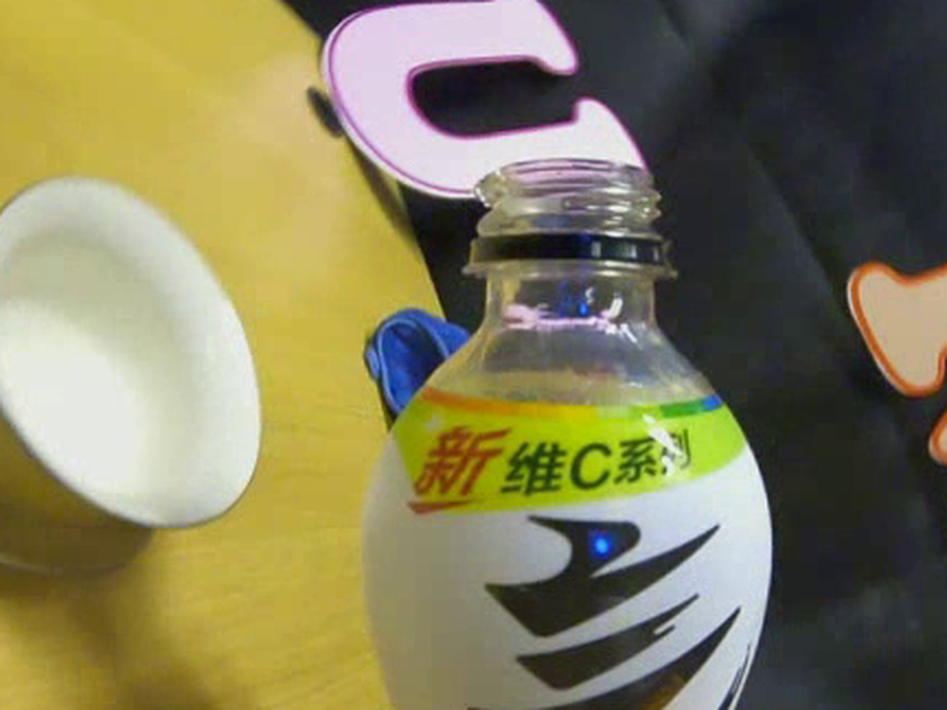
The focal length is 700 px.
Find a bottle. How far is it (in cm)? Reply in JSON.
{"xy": [566, 496], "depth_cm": 8.1}
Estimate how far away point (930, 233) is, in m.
0.59
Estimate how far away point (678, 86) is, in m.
0.70
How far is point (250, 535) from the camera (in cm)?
29.2
